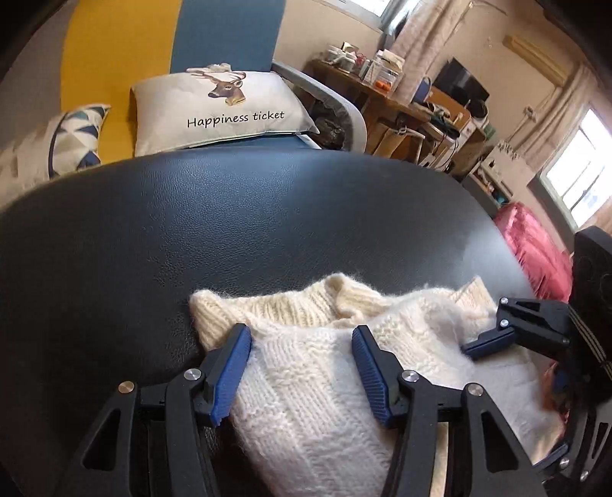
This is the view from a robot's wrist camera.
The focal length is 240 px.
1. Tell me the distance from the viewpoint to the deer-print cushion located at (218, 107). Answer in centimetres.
Looks like 50.2 centimetres.
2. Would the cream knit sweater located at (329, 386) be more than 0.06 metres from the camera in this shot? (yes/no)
Yes.
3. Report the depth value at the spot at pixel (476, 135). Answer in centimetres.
179.7 centimetres.
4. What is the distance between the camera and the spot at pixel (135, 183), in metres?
Its depth is about 0.182 metres.
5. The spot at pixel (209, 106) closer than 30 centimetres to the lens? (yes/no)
No.
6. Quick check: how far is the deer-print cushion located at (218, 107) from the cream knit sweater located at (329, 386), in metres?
approx 0.672 metres
